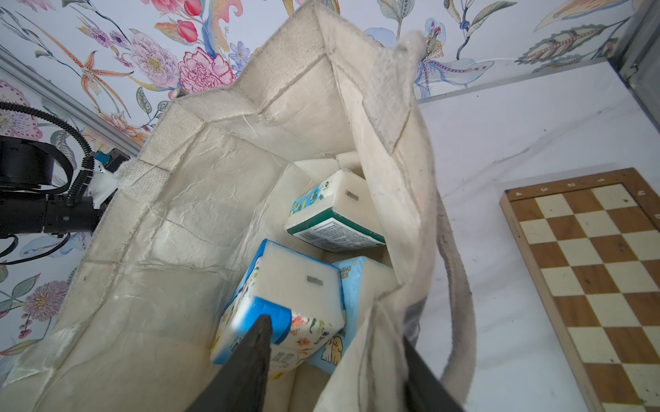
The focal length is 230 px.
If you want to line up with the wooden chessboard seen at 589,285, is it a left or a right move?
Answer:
Right.
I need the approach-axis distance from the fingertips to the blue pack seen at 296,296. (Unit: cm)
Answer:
7.8 centimeters.
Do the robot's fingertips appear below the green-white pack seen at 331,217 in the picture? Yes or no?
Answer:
Yes.
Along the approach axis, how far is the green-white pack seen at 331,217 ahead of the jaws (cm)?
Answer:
13.9 centimeters.
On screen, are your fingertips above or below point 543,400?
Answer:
Above.
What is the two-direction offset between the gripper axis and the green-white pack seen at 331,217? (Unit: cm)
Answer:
Right by 0.8 centimeters, down by 3.4 centimeters.
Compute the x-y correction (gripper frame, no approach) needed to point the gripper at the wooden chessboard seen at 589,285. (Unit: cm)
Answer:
Right by 26.0 centimeters, down by 8.6 centimeters.
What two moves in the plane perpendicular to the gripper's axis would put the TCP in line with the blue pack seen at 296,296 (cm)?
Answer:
Left by 2.3 centimeters, down by 7.0 centimeters.
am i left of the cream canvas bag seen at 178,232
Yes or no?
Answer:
No.
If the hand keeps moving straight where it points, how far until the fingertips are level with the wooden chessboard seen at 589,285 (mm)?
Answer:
106 millimeters.
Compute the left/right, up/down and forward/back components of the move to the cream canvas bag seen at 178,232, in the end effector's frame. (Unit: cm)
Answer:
Left by 16.0 centimeters, down by 5.7 centimeters, forward by 14.7 centimeters.
